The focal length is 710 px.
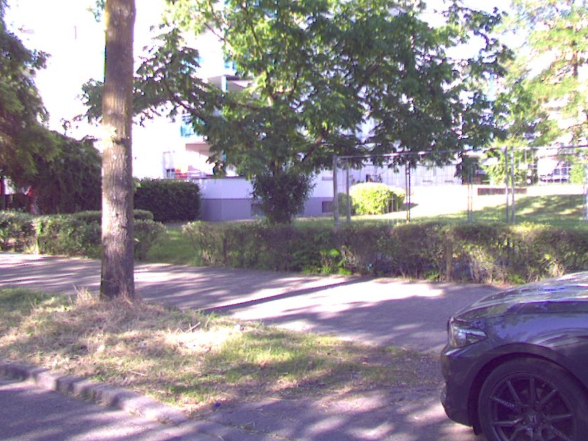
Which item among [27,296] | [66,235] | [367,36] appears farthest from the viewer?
[66,235]

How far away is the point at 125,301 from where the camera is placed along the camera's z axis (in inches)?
312

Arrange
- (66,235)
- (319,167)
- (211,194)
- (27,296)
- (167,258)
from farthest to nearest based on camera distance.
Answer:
(211,194), (319,167), (66,235), (167,258), (27,296)

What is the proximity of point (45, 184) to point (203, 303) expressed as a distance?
680 inches

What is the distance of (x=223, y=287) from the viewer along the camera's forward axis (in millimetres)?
11187

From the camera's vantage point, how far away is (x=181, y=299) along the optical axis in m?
10.3

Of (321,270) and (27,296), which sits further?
(321,270)

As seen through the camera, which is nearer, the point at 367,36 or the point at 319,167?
the point at 367,36

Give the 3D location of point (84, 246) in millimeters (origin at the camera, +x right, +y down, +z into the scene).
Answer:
(-5017, 590, 17176)

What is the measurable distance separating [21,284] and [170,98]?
253 inches

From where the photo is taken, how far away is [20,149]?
2352 cm

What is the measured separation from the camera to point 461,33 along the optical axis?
15.6m

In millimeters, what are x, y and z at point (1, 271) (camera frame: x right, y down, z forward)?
(-6086, 1029, 14892)

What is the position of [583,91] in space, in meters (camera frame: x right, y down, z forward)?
(9.75, -4.24, 23.82)

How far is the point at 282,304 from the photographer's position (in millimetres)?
9408

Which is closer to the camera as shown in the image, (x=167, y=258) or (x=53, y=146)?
(x=167, y=258)

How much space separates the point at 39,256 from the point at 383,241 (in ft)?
33.2

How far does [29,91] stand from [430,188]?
22.0m

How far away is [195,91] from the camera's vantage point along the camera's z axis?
1516 centimetres

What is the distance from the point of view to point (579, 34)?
987 inches

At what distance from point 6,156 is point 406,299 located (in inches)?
733

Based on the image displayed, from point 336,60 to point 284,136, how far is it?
2.95 m

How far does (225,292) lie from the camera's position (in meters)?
10.7
